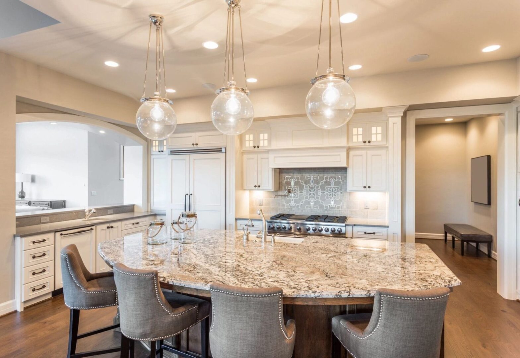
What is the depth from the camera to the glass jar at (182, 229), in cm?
267.2
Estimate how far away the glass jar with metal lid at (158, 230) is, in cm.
261.5
